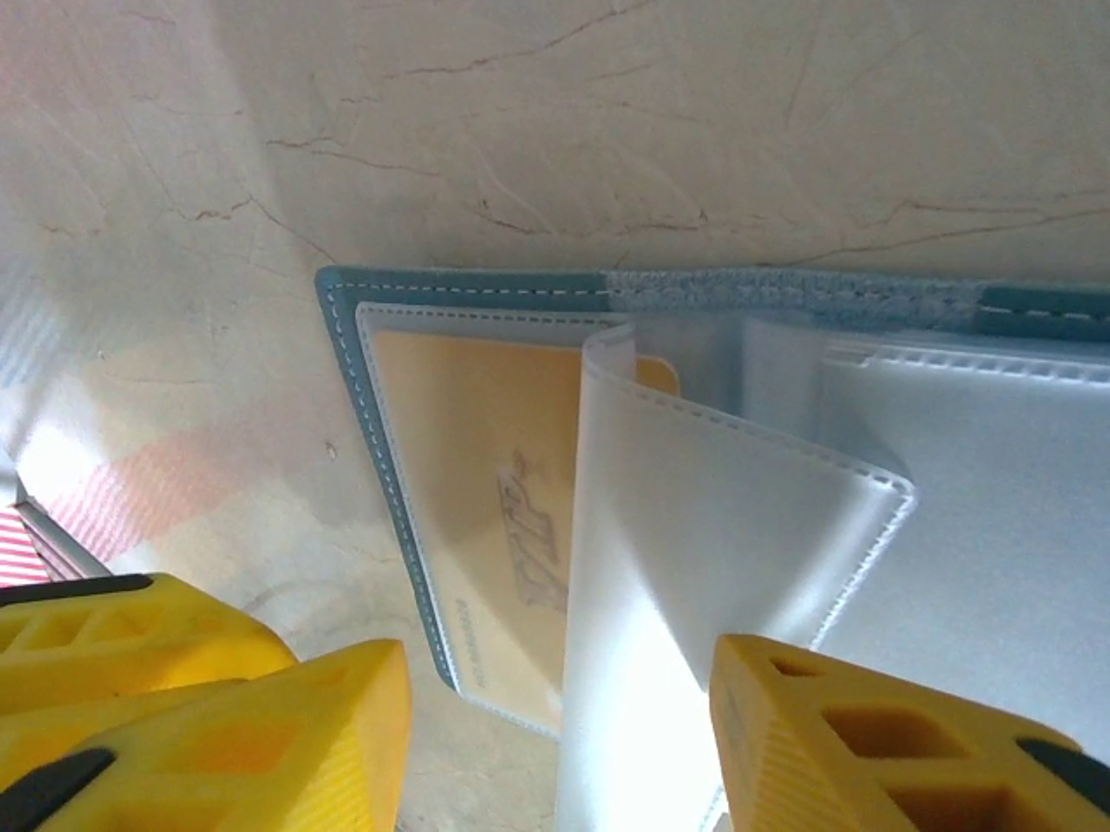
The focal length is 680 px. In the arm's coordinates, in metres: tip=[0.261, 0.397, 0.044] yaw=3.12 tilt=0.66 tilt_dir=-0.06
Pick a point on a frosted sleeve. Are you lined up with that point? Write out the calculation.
Frosted sleeve: at (694, 557)
Going straight down, the gripper lands at: (611, 621)
Offset right in the picture ≈ 0.012 m
Offset up in the picture ≈ 0.015 m
Picture right, in the arm's axes = (cos(yaw), sin(yaw)) = (cos(3.12), sin(3.12)) = (-1.000, 0.022)
Picture up, in the arm's axes = (-sin(yaw), cos(yaw)) = (-0.022, -1.000)
Move = offset right × picture right + offset up × picture up = 0.012 × (-1.000, 0.022) + 0.015 × (-0.022, -1.000) = (-0.012, -0.015) m
Target = tip + move = (0.261, 0.397) + (-0.012, -0.015) = (0.249, 0.382) m
Distance to move = √((-0.012)² + (-0.015)²) = 0.019 m
Lined up (within 0.02 m)? 0.019 < 0.02, so yes
